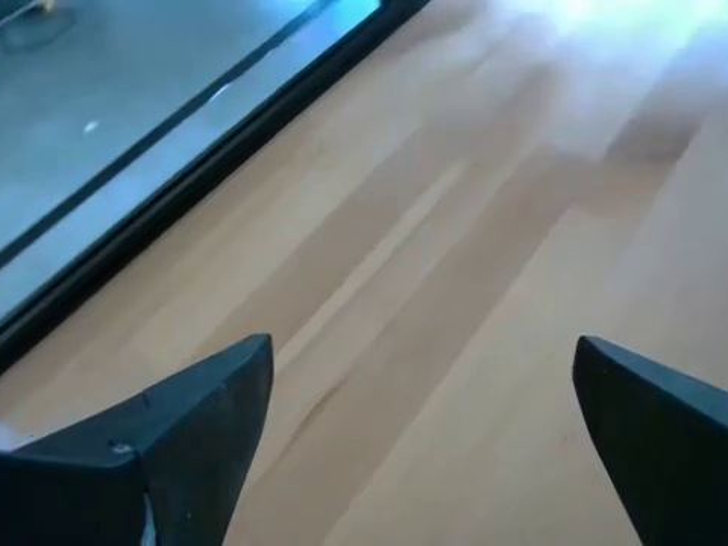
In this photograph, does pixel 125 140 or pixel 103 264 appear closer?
pixel 103 264

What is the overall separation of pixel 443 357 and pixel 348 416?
6.8 cm

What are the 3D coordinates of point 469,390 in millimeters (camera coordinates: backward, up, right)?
(-289, -70, 63)

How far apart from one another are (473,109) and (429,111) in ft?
0.123

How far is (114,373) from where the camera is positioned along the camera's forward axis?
0.328 meters

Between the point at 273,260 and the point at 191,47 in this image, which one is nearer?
the point at 273,260

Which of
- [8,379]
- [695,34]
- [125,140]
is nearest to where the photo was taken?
[8,379]

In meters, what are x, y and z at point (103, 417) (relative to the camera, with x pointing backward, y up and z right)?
(-0.073, -0.021, -0.038)

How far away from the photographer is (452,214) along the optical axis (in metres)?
0.362

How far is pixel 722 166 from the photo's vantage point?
352 mm

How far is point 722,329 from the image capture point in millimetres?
286

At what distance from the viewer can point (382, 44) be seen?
19.22 inches

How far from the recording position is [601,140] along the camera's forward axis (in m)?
0.382

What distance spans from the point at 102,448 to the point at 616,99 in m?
0.452

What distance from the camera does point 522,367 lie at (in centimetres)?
29.2

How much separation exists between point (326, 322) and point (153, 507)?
0.851 ft

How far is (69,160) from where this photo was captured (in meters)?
1.887

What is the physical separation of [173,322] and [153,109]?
6.298 ft

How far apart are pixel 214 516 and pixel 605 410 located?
0.077m

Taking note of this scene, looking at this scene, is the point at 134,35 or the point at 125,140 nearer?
the point at 125,140

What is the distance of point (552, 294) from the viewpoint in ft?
1.032

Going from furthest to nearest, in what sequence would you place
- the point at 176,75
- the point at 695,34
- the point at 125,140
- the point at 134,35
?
the point at 134,35 > the point at 176,75 > the point at 125,140 > the point at 695,34

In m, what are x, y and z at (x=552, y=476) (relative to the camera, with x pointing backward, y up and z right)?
(-0.257, -0.109, 0.101)
